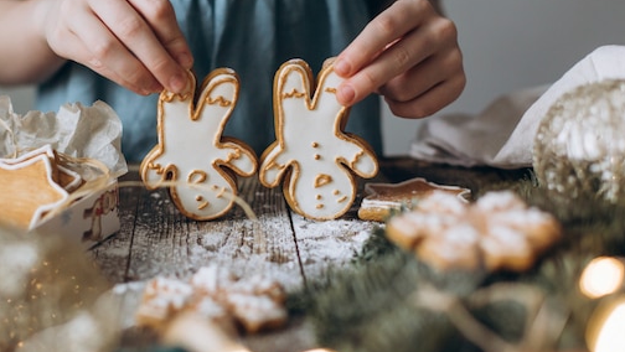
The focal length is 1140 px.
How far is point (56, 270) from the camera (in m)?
0.58
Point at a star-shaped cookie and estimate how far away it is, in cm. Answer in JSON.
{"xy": [16, 190], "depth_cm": 67.8}
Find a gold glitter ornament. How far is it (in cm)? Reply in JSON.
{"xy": [0, 305], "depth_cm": 55.3}
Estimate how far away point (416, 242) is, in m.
0.59
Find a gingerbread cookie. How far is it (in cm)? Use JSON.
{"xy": [475, 232], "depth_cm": 57.5}
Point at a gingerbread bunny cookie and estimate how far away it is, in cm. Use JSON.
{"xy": [314, 144], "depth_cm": 74.9}
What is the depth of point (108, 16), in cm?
73.7
